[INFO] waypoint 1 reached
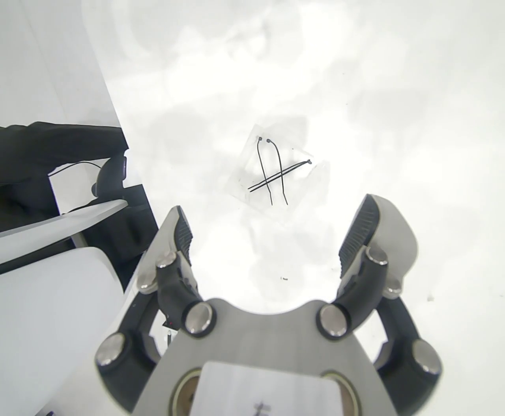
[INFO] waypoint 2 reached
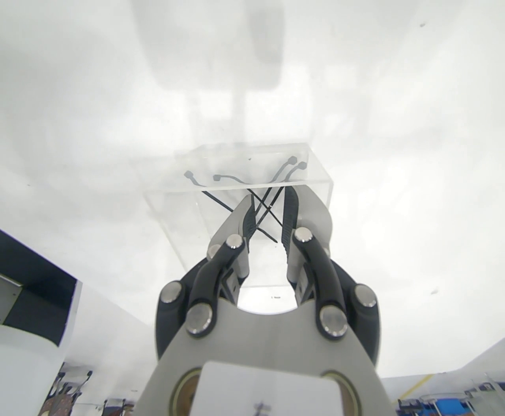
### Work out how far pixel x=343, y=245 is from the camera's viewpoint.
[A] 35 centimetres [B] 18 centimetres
[B] 18 centimetres

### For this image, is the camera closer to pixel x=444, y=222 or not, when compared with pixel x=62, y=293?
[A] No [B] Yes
[B] Yes

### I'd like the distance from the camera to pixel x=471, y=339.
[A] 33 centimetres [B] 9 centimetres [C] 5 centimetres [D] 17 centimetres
[A] 33 centimetres

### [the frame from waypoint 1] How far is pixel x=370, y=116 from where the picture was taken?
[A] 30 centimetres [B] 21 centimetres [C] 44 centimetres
[B] 21 centimetres

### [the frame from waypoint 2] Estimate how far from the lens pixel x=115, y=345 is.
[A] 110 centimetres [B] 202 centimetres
[B] 202 centimetres

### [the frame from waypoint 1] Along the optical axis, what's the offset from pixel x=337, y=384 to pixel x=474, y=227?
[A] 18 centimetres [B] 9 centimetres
[A] 18 centimetres

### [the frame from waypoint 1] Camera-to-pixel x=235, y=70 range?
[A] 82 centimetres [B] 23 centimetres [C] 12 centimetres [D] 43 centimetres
[B] 23 centimetres

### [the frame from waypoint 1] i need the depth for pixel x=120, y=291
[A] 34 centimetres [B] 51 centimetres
[A] 34 centimetres

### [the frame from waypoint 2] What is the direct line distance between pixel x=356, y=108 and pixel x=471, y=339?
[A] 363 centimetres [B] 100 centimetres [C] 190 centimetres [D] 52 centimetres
[D] 52 centimetres

